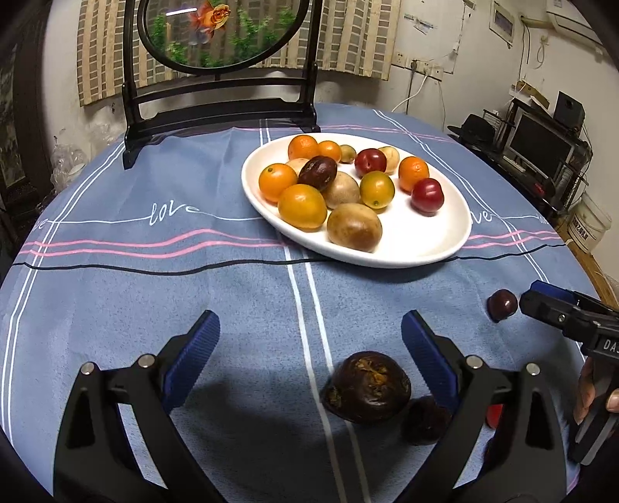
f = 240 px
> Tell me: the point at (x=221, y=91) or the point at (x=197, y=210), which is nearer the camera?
the point at (x=197, y=210)
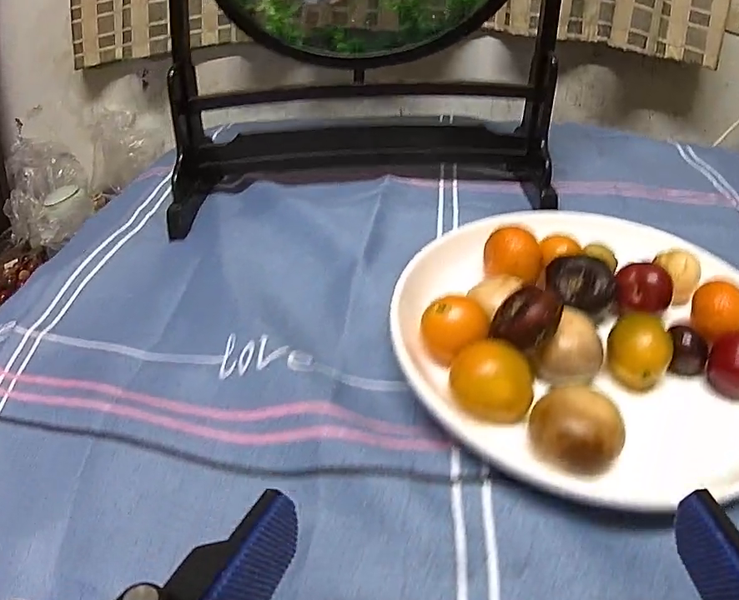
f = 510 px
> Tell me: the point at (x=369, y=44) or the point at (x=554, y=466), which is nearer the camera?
the point at (x=554, y=466)
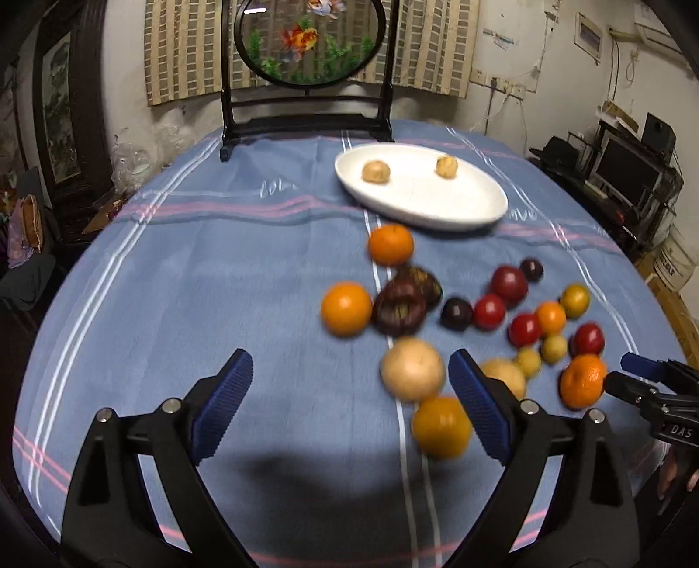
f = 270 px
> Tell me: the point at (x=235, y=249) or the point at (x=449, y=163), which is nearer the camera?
the point at (x=235, y=249)
